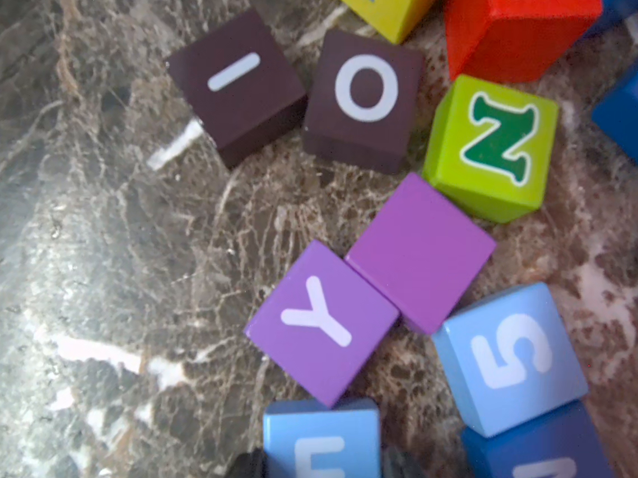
Q1. A scanner reads this picture one horizontal line at a time, beginning with the top line. Which of the blue block located at 503,346 or the dark maroon block located at 362,108 does it reach first?
A1. the dark maroon block

Q2. Which has fewer pixel columns between it and the image's right edge: the blue block located at 503,346 or the dark maroon block located at 362,108?
A2. the blue block

Q3. Looking from the camera, should the label 'the blue block located at 503,346 is on the left of the dark maroon block located at 362,108' be rejected?
A3. yes

